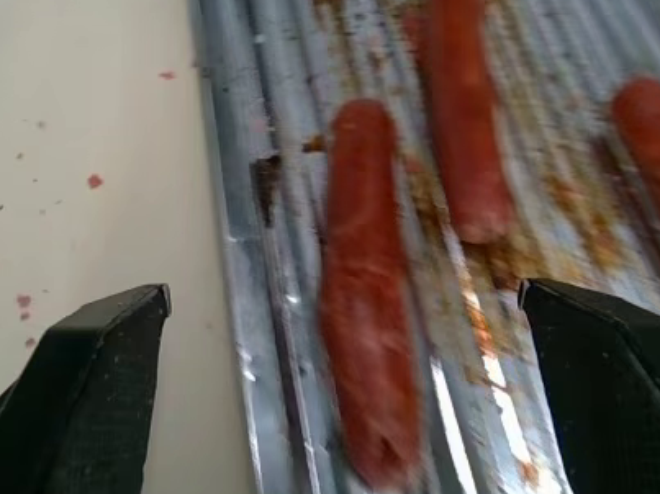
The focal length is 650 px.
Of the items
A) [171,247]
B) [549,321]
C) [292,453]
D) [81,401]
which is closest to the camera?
[81,401]

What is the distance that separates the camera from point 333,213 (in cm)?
15.2

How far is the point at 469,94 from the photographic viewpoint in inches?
6.40

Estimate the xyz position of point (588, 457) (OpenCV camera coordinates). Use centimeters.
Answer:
(3.2, 2.6, 7.9)

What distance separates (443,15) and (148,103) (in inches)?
3.32

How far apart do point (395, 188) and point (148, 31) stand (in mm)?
92

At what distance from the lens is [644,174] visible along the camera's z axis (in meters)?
0.157

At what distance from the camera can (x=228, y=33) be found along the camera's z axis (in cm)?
18.3

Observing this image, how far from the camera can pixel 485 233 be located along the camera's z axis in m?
0.151

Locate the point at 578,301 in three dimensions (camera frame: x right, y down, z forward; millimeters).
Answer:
(32, 7, 85)

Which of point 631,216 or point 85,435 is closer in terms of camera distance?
point 85,435

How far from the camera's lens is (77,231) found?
160 mm

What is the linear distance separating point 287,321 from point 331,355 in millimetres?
14

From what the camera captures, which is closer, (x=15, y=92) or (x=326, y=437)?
(x=326, y=437)

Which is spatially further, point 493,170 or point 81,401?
point 493,170

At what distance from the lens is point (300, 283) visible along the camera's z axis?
5.89 inches

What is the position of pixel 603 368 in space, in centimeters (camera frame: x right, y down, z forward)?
(3.2, 1.4, 7.6)

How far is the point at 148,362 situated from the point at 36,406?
2.8 centimetres

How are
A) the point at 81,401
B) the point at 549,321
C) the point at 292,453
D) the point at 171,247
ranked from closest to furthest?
the point at 81,401 < the point at 549,321 < the point at 292,453 < the point at 171,247

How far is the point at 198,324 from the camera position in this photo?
0.147 m

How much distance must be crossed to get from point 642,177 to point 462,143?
4.5 centimetres

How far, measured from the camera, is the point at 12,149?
17.2 cm

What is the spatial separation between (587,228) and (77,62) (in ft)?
0.479
